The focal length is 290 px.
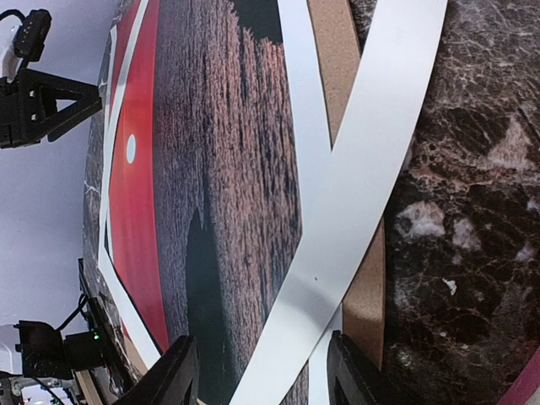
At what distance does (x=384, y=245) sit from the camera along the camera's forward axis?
0.09 m

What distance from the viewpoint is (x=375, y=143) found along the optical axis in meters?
0.09

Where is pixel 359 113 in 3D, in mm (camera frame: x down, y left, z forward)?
(-30, -33, 91)

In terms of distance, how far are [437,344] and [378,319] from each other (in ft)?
0.07

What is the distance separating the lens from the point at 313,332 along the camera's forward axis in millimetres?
104

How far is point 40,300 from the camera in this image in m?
0.48

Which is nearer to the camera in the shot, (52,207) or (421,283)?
(421,283)

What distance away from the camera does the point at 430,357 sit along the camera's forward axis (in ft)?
0.25

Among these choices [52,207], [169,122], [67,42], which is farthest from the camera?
[52,207]

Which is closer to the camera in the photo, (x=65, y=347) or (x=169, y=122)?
(x=169, y=122)

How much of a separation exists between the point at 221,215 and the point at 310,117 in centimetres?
6.7

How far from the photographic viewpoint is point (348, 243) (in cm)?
9.4

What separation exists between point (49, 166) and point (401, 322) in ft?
1.81

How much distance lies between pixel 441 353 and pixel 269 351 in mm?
75

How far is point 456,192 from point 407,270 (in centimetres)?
2.9

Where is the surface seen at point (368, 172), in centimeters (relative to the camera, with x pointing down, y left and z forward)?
(-1.0, -3.4, 9.0)

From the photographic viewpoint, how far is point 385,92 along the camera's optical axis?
8.5 cm

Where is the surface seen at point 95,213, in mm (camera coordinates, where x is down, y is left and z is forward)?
(16, 238, 366)

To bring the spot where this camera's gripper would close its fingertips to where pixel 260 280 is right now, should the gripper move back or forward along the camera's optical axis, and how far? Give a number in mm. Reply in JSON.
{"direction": "forward", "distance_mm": 30}

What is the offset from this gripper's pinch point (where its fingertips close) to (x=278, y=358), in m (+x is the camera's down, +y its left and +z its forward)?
(0.018, -0.007, 0.023)

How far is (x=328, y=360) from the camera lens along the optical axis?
0.326 ft

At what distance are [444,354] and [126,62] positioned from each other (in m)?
0.35

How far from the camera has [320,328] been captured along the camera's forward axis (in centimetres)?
10.2

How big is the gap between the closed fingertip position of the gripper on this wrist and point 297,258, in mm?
37

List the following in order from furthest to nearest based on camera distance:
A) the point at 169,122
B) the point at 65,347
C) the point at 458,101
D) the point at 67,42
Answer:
1. the point at 67,42
2. the point at 65,347
3. the point at 169,122
4. the point at 458,101

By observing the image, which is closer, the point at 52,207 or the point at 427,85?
the point at 427,85

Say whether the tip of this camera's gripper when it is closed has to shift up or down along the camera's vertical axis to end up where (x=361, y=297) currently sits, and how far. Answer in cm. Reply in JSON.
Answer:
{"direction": "up", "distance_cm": 2.0}
